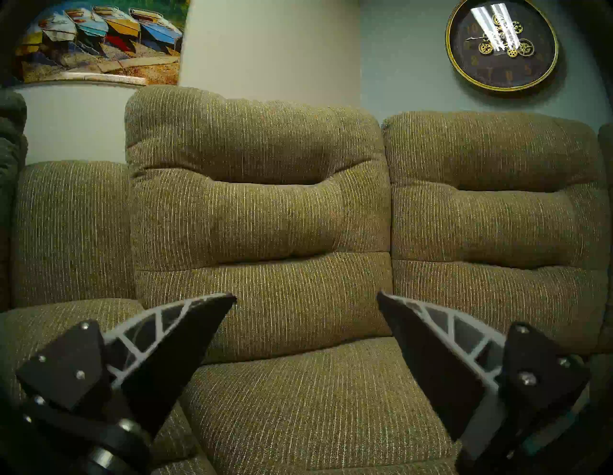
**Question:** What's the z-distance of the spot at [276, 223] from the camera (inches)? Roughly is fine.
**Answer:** 21in

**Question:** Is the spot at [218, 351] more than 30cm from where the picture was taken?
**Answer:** Yes

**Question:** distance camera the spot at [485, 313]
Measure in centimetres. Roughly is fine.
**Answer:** 48cm

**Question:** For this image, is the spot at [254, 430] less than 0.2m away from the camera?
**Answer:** No

